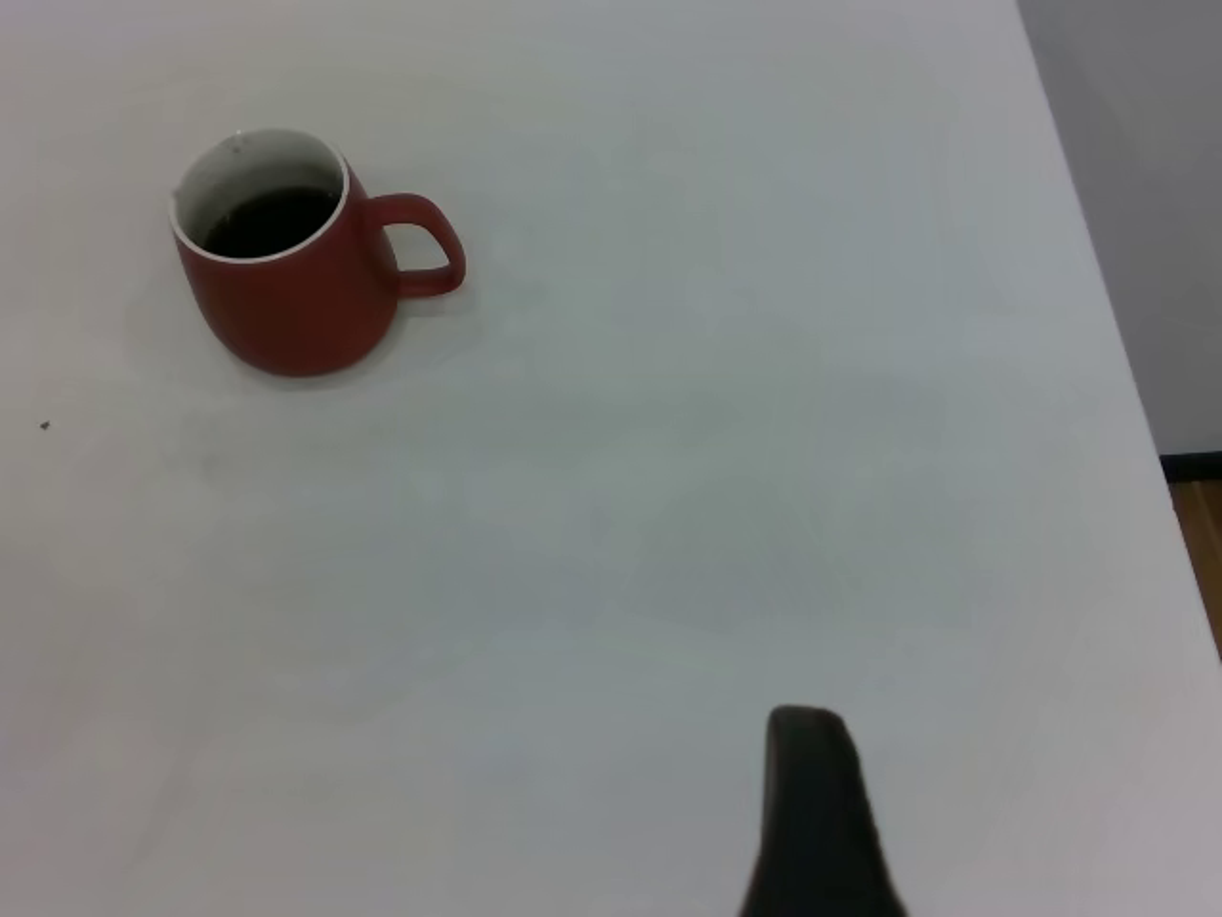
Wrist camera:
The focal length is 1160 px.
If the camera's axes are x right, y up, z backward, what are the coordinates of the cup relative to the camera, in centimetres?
-13.4, 7.1, -52.5
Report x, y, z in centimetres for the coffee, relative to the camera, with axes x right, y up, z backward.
-15.5, 12.2, -56.8
